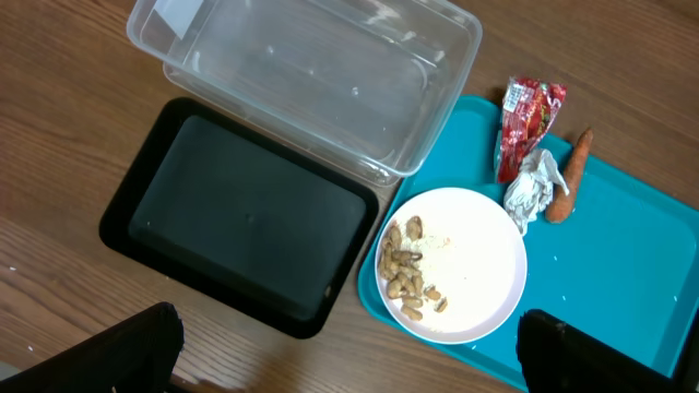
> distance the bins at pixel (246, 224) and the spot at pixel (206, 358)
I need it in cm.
Approximately 16.5 cm.
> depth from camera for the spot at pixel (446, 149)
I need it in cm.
The spot at pixel (446, 149) sits about 45.2 cm away.
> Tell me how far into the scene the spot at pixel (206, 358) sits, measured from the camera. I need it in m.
I'd say 0.418 m.
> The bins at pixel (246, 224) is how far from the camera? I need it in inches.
The bins at pixel (246, 224) sits about 16.9 in away.
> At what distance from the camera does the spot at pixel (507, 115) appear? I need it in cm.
42.8 cm.
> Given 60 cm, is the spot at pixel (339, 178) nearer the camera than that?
Yes.
